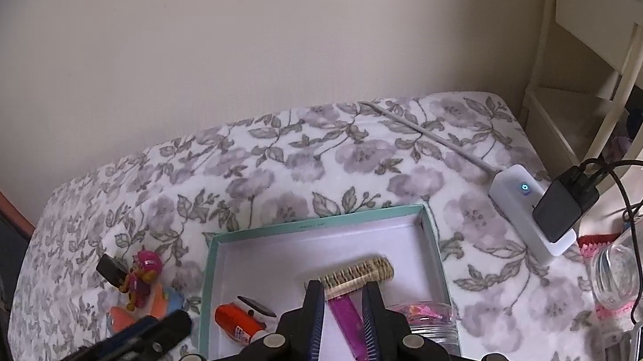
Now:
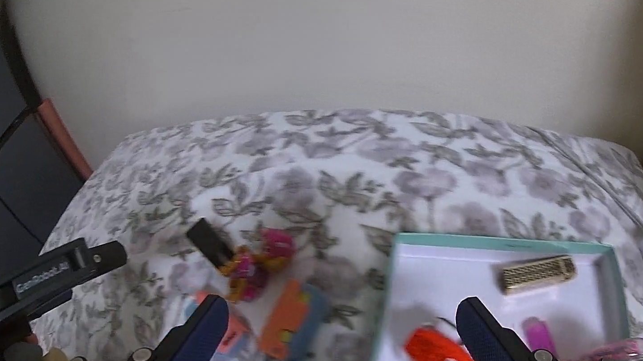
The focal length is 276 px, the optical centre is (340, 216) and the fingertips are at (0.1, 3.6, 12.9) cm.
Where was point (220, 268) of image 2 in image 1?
[120, 288]
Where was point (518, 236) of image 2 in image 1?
[325, 214]
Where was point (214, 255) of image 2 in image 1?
[115, 280]
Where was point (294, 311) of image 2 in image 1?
[159, 309]
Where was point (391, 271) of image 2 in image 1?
[208, 266]
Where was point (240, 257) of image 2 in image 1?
[128, 277]
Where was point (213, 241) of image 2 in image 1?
[112, 269]
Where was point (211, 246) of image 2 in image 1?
[111, 274]
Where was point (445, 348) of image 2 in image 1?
[235, 319]
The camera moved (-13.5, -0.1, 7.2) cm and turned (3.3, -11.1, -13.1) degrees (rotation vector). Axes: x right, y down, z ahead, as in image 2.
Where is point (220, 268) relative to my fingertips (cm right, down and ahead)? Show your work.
Match in image 1: (120, 288)
Lens distortion: too large to triangulate
Depth by eye ~ 24.3 cm
Right of the camera ~ -11.4 cm
Down from the camera ~ 4.9 cm
Offset = (right, down, depth) - fingertips = (-11.4, 4.9, 24.3) - (0.1, 3.6, 12.9) = (-11.5, 1.3, 11.4) cm
If I closed now, would that point be between the fingertips? no
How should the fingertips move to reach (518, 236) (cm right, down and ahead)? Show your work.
Match in image 1: (325, 214)
Lens distortion: too large to triangulate
Depth by eye ~ 23.3 cm
Right of the camera ~ 17.7 cm
Down from the camera ~ 2.0 cm
Offset = (right, down, depth) - fingertips = (17.7, 2.0, 23.3) - (0.1, 3.6, 12.9) = (17.6, -1.6, 10.4) cm
If I closed now, would that point be between the fingertips? no
